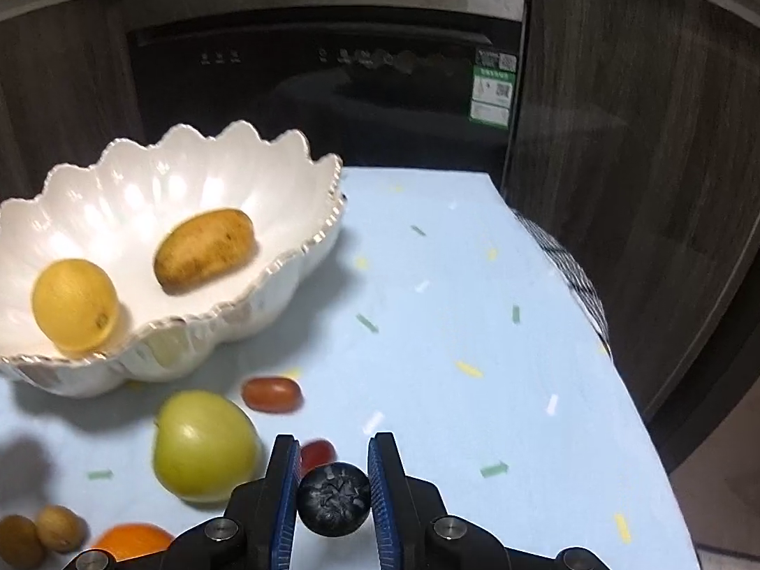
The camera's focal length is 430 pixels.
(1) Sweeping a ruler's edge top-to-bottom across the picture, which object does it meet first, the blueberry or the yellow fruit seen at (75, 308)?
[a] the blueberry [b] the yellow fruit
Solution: [b]
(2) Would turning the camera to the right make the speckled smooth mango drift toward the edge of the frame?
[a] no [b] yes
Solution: [b]
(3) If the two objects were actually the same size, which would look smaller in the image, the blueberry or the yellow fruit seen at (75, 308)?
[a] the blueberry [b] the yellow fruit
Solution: [b]
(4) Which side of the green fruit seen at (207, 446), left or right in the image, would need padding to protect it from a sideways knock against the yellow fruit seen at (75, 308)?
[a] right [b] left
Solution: [b]
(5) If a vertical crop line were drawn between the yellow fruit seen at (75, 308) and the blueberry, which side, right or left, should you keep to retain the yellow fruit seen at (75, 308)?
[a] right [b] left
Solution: [b]
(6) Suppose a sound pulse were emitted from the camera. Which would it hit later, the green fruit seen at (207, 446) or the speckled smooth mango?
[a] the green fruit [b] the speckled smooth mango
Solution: [b]
